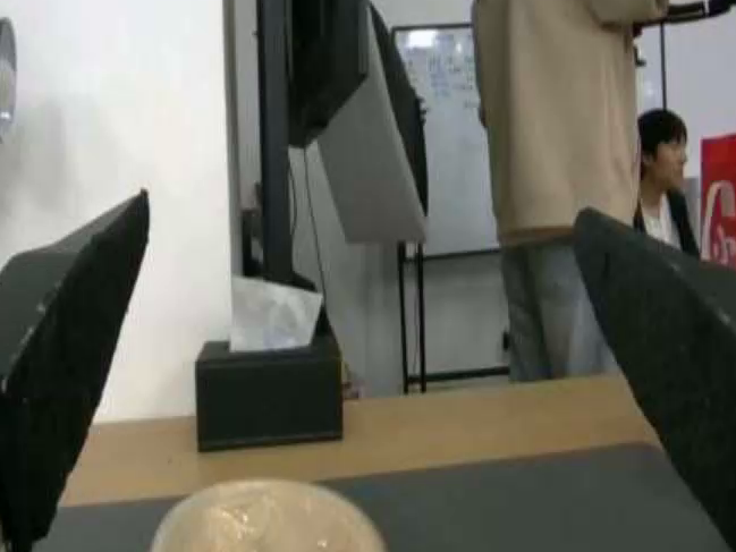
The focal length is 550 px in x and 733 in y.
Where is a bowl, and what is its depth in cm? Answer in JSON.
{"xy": [270, 532], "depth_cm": 43.9}
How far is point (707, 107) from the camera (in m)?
3.29
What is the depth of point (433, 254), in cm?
299.1
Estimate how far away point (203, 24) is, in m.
0.90
